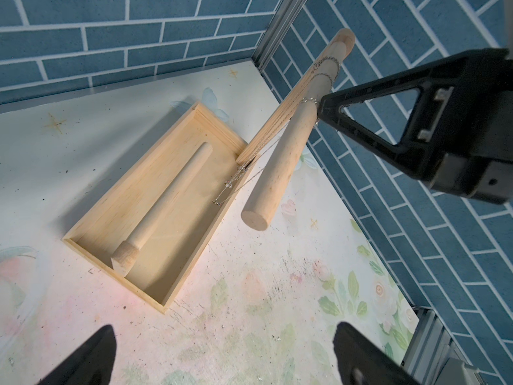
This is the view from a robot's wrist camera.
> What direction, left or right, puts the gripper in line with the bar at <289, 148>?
right
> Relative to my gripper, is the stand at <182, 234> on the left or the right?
left
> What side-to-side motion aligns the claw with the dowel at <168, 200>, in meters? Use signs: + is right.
-0.055
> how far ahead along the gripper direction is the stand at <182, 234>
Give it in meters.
0.231
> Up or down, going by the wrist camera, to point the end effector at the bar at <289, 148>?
up
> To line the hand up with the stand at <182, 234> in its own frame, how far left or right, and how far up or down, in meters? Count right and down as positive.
[-0.068, 0.119]
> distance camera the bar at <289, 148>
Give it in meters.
0.149
